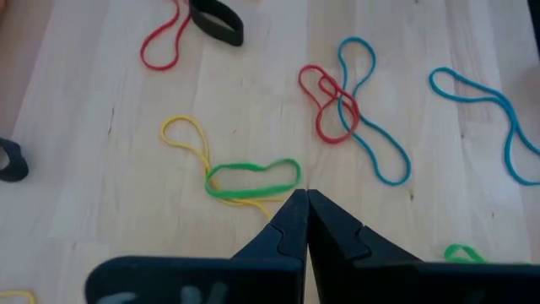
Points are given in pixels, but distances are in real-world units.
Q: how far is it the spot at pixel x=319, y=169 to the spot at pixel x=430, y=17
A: 20.0 cm.
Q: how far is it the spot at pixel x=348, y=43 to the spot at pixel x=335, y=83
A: 5.0 cm.
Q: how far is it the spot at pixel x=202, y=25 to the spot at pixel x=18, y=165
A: 18.2 cm.
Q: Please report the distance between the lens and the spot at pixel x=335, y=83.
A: 23.9 cm.
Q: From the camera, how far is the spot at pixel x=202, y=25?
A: 24.4 cm.
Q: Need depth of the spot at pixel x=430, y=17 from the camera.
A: 27.3 cm.
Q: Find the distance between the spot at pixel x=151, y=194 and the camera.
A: 21.0 cm.
